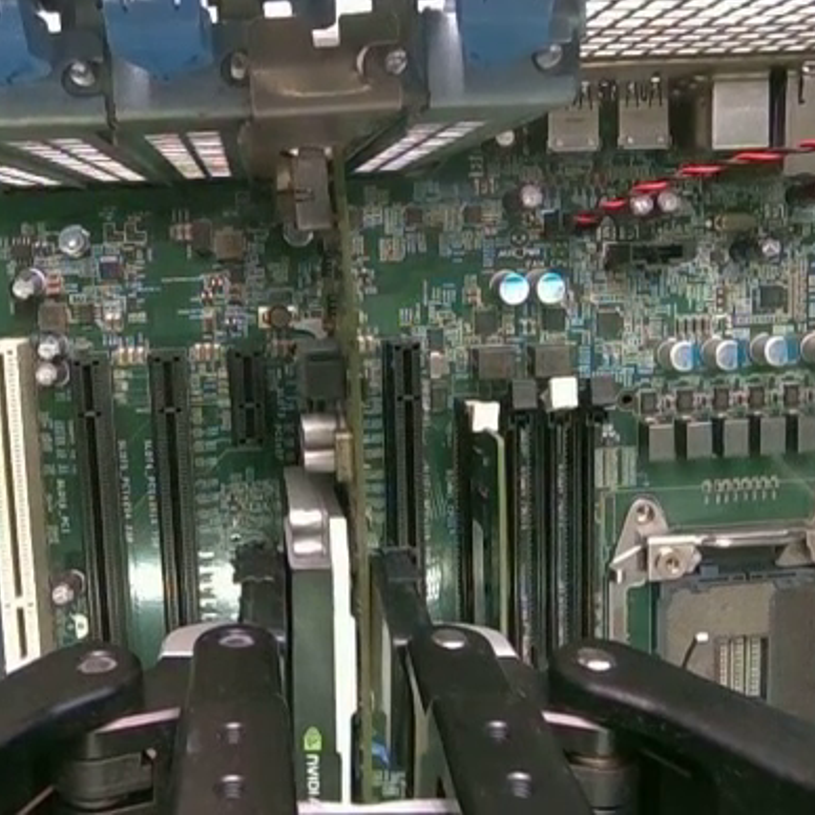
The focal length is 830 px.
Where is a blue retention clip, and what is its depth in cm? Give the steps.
Location: (152, 30)
Opposite edges: (108, 37), (211, 24)
Size in the image = √((211 - 108)² + (37 - 24)²) = 104 px
Real size ≈ 1.2 cm
Distance from the camera = focal length × real size / size in the image = 830 × 1.2 / 104 = 9.6 cm
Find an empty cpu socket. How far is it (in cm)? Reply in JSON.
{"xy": [725, 595], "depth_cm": 23.1}
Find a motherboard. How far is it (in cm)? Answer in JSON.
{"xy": [633, 280], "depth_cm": 22.4}
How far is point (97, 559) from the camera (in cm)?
22.2
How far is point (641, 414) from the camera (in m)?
0.227
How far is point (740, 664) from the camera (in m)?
0.234
